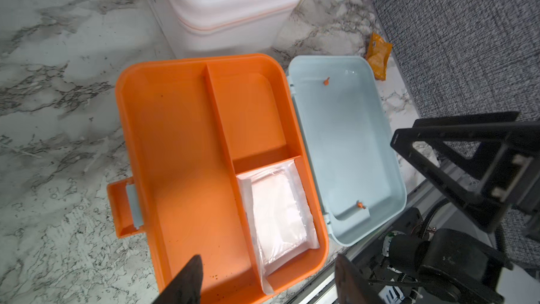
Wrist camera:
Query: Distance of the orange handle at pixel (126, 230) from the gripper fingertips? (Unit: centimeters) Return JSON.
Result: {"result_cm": 14.3}
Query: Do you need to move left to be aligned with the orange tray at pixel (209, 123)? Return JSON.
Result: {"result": true}
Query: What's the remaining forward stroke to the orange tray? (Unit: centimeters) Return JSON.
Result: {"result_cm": 12.8}
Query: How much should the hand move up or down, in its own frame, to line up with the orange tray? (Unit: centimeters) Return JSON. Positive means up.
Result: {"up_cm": 2.1}
